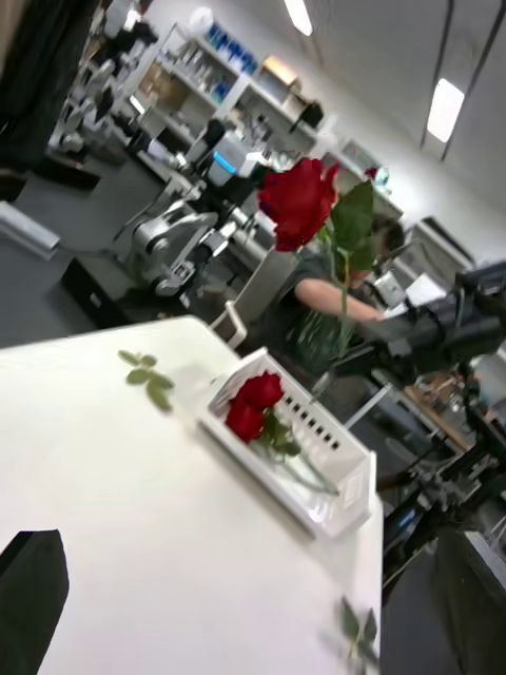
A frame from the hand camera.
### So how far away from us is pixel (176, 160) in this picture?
230.0 centimeters

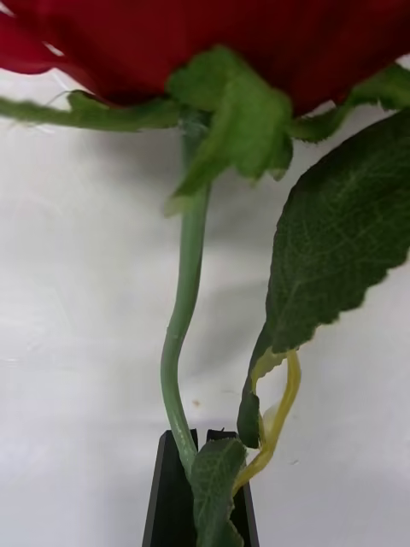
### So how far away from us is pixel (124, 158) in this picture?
10.1 centimeters

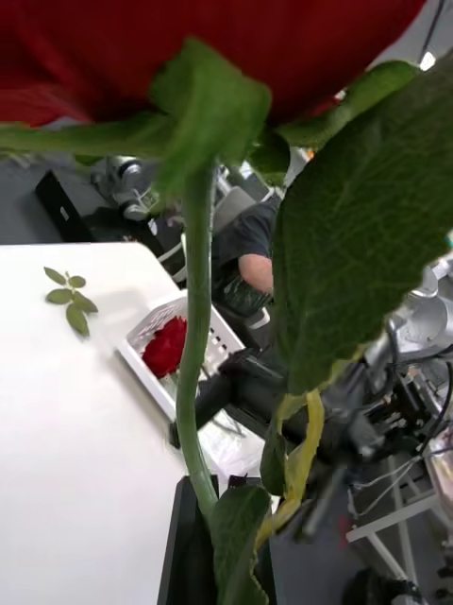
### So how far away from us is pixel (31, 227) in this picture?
196.3 centimeters

